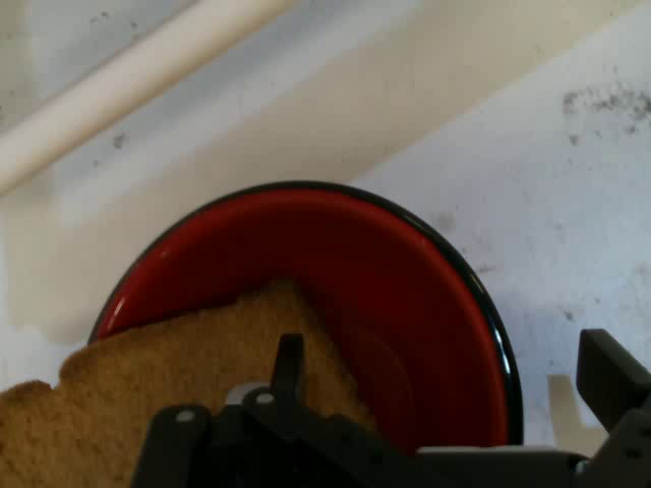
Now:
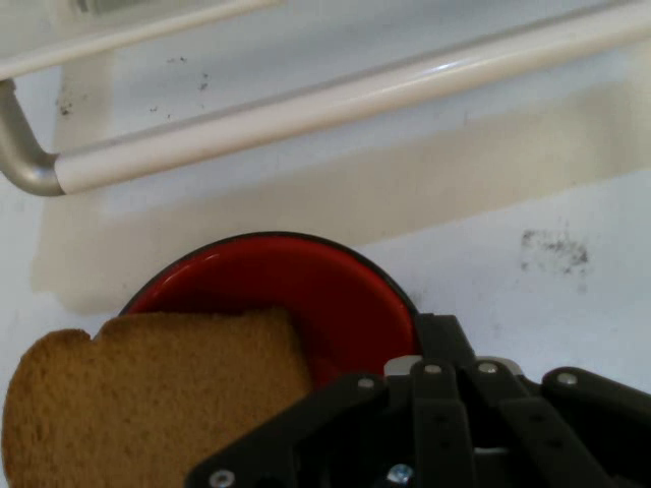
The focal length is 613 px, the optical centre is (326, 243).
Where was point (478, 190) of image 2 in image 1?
[491, 61]
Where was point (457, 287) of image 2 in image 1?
[493, 192]
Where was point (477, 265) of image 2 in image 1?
[513, 157]
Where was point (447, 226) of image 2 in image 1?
[462, 119]
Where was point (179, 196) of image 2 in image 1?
[141, 177]
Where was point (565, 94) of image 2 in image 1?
out of view
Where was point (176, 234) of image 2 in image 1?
[149, 222]
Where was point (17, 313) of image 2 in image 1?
[8, 358]
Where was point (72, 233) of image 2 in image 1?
[40, 253]
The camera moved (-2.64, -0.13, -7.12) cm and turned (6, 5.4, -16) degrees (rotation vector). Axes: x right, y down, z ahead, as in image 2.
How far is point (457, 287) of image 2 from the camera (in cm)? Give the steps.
In image 1: (493, 192)
Lens distortion: small
With the camera's turn undone = (493, 192) rotated by (-6, -5.4, 16) degrees = (432, 295)
Disparity in x = 432 − 457 = -25 px
Pixels from centre = 432 − 326 = 106 px
Depth = (focal length × move right − pixels from centre × move ahead) ÷ disparity = (613 × (-2.64) − 106 × (-7.12)) ÷ (-25) = (-1618.32 − (-754.72)) ÷ (-25) = -863.6 ÷ (-25) = 34.5 cm
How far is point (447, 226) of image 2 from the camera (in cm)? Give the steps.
In image 1: (462, 119)
Lens distortion: small
With the camera's turn undone = (462, 119) rotated by (-6, -5.4, 16) degrees = (421, 218)
Disparity in x = 421 − 447 = -26 px
Pixels from centre = 421 − 326 = 95 px
Depth = (focal length × move right − pixels from centre × move ahead) ÷ disparity = (613 × (-2.64) − 95 × (-7.12)) ÷ (-26) = (-1618.32 − (-676.4)) ÷ (-26) = -941.92 ÷ (-26) = 36.2 cm
